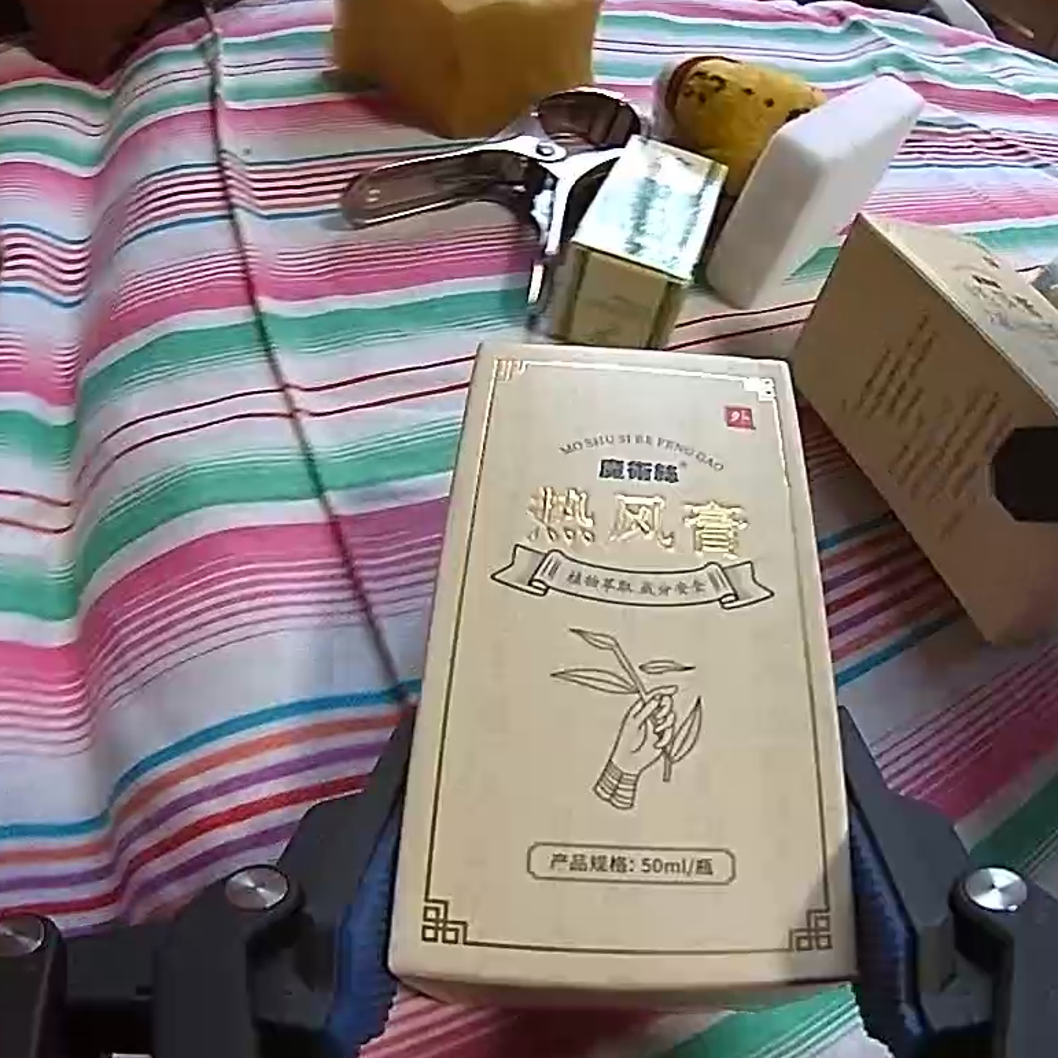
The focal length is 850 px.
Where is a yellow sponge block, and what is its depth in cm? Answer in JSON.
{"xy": [469, 22], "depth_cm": 23.0}
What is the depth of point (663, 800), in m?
0.093
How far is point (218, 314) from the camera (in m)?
0.187
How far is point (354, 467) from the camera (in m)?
0.173
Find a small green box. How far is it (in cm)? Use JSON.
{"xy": [629, 264], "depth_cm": 19.5}
